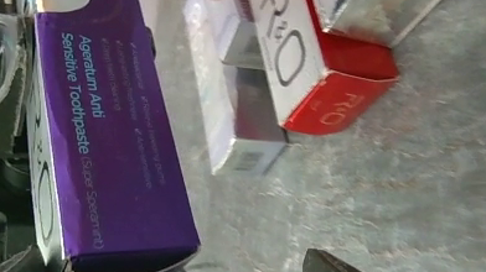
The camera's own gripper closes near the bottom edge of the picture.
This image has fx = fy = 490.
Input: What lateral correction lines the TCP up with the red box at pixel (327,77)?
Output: right 68 mm
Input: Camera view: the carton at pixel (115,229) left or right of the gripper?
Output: left
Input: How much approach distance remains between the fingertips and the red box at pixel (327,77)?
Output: about 97 mm
